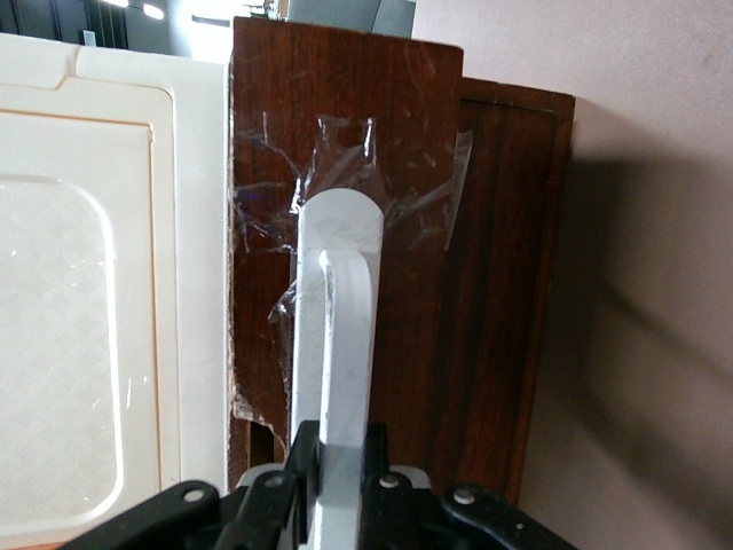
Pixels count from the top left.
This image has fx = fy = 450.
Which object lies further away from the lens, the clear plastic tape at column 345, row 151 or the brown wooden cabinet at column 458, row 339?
brown wooden cabinet
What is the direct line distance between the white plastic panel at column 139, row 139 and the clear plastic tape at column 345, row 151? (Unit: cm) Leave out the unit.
14.6
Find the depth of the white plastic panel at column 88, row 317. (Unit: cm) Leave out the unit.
25.0
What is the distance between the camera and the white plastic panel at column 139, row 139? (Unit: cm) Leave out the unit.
23.8
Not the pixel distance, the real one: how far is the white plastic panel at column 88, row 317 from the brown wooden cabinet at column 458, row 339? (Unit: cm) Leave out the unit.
22.3
